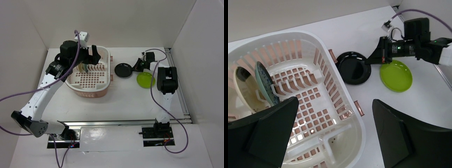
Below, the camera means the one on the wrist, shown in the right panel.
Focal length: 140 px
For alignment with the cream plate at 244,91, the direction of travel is left.
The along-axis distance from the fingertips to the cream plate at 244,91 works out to 5 in.
